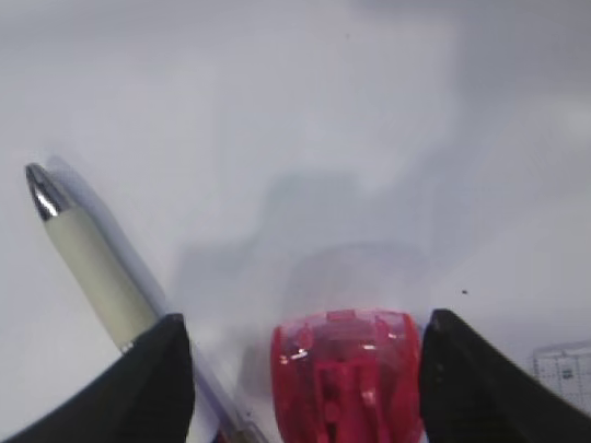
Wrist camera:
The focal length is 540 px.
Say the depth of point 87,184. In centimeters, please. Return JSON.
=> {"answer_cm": 15.0}
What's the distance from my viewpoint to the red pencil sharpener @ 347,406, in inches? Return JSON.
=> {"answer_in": 5.2}
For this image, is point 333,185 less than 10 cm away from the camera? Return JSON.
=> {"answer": false}
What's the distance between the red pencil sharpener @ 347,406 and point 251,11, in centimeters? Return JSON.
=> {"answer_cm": 10.7}
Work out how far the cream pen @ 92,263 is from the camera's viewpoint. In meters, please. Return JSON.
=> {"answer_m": 0.141}
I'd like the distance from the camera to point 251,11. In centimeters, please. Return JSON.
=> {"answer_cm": 14.8}
